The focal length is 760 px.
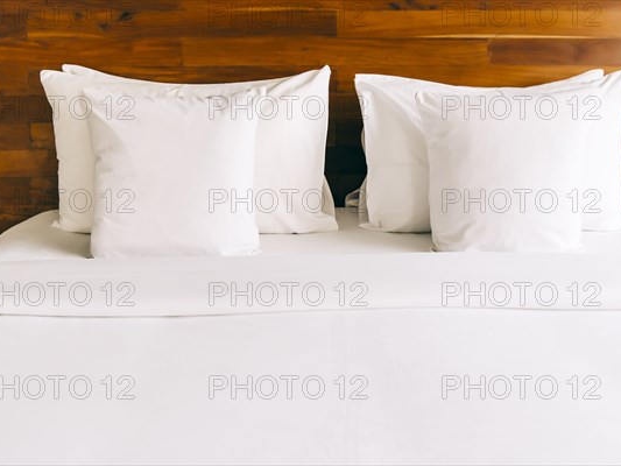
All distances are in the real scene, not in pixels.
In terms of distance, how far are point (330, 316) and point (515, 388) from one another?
0.46 m

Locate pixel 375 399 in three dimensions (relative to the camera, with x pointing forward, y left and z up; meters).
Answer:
(1.38, -0.12, -0.30)

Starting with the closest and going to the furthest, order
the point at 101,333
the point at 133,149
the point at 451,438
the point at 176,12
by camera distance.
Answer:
the point at 451,438, the point at 101,333, the point at 133,149, the point at 176,12

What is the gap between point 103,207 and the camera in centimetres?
211

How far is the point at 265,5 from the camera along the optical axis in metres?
2.65

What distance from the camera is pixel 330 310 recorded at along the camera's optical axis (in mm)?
1731

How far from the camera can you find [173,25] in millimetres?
2664

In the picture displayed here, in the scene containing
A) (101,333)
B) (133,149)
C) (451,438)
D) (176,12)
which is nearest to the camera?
(451,438)

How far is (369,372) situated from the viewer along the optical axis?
1466 mm

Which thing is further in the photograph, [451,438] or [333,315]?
[333,315]

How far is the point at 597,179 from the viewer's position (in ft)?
7.68

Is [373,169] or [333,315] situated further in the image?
[373,169]

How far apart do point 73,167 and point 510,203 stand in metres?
1.33

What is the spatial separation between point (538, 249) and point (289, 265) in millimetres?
709

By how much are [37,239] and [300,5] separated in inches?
46.7

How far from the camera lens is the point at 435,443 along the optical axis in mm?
1272

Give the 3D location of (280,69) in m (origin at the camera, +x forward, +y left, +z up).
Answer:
(2.69, 0.11, 0.58)

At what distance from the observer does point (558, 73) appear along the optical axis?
271 centimetres

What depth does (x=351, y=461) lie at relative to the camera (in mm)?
1241

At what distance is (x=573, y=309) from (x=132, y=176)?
3.89 ft

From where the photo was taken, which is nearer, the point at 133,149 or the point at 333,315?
the point at 333,315

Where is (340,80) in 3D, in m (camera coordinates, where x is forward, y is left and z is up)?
(2.69, -0.11, 0.54)

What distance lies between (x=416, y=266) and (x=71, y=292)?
807 mm
